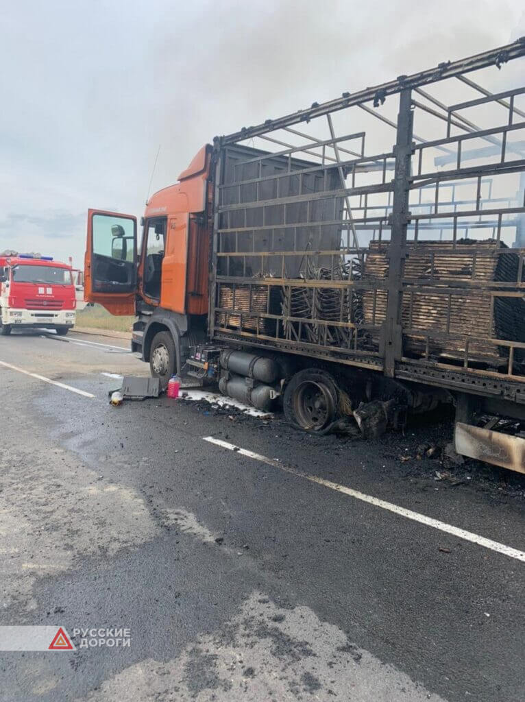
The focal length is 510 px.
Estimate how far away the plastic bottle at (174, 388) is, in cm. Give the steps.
Edges: (175, 375), (172, 399)
Physical size: about 34.6 cm
Apparent size = sqrt((175 - 172)^2 + (399 - 375)^2) = 24 px
Distance = focal length * physical size / apparent size = 510 * 34.6 / 24 = 735.2 cm
